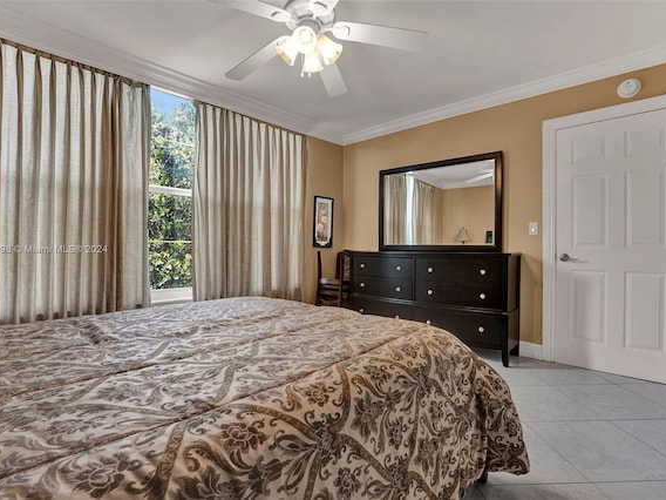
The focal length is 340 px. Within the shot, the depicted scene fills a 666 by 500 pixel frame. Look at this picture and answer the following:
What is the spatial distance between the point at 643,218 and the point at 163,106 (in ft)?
13.5

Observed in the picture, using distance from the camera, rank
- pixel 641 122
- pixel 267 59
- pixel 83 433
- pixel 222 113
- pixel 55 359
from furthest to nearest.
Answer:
pixel 222 113 > pixel 641 122 > pixel 267 59 > pixel 55 359 > pixel 83 433

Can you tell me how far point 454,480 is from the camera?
1.18 m

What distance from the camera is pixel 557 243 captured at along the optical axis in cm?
302

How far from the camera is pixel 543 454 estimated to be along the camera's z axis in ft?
5.49

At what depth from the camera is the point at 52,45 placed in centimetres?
238

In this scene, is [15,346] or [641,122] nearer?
[15,346]

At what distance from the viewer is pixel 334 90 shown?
2.46 m

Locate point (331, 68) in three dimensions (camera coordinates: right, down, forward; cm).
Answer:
(-1, -117, 221)

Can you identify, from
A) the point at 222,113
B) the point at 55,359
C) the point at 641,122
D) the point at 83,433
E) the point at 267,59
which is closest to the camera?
the point at 83,433

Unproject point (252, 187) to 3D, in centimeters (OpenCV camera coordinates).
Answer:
(-84, -66, 358)

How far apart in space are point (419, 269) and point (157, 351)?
2778 mm

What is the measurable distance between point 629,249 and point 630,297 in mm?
379

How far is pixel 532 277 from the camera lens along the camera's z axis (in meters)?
3.17

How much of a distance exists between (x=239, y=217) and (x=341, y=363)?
2.77 metres

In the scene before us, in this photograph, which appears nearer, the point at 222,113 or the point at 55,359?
the point at 55,359

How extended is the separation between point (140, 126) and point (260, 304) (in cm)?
198

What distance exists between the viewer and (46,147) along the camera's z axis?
2.37 metres

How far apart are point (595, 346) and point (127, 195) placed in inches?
159

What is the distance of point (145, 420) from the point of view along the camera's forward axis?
66 cm

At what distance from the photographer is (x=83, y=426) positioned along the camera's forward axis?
63 centimetres

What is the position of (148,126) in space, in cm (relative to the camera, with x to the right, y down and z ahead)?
(-153, -103, 284)
